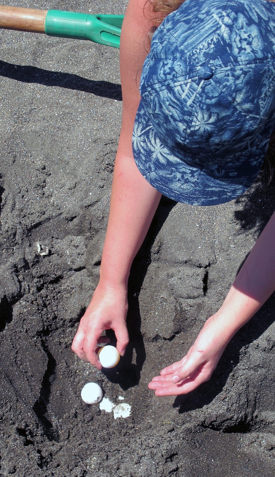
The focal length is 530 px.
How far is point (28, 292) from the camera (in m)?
0.853
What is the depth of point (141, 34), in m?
0.709
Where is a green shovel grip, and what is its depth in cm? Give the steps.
Position in the image: (85, 26)
Edge pixels: (44, 21), (120, 31)
Span in pixels = √((120 − 44)² + (31 − 21)²) = 77 px
Real span ≈ 14.0 cm
Distance from the camera = focal length × real span / span in pixels = 530 × 14.0 / 77 = 96.4 cm
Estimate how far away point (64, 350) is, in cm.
86.1
